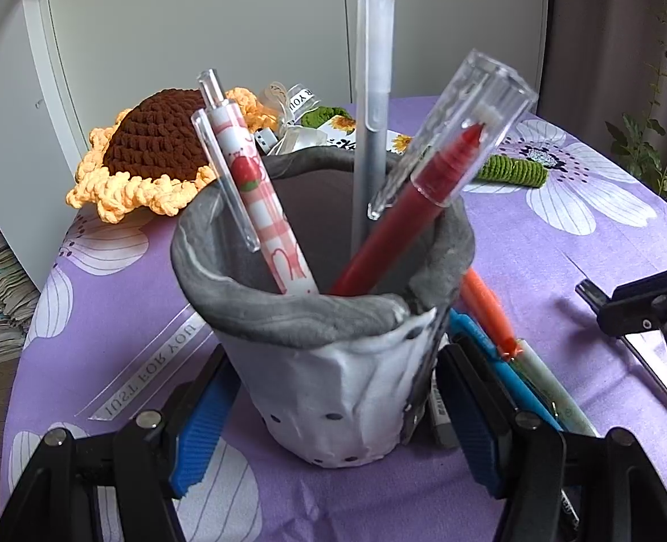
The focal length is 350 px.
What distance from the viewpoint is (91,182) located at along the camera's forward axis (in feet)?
0.729

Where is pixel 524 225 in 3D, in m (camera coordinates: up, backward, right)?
(0.033, -0.227, 0.140)

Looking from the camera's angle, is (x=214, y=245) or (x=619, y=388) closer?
(x=214, y=245)

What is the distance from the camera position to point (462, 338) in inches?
5.67

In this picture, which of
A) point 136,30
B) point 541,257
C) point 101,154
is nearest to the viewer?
point 541,257

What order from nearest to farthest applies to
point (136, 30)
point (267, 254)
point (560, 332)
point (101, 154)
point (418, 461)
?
point (267, 254) → point (418, 461) → point (560, 332) → point (101, 154) → point (136, 30)

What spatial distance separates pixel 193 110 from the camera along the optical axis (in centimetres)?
24.8

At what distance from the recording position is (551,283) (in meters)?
0.184

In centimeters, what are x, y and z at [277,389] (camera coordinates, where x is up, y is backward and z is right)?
(-2.8, -7.7, -1.3)

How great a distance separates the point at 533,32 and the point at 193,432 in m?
0.970

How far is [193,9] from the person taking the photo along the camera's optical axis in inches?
16.62

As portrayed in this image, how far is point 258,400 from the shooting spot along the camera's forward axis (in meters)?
0.093

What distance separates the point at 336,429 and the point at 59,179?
25.71 inches

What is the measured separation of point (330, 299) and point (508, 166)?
10.18 inches

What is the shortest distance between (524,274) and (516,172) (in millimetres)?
111

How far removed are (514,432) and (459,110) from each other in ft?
0.244

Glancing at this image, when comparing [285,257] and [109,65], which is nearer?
[285,257]

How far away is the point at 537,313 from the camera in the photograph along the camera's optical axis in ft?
0.556

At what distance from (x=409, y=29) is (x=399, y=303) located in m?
0.700

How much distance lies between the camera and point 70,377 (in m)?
0.155

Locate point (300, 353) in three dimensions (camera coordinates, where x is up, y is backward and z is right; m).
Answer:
(-0.015, -0.061, -0.006)

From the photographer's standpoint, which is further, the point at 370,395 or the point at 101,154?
the point at 101,154

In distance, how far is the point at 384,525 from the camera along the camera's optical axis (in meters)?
0.105
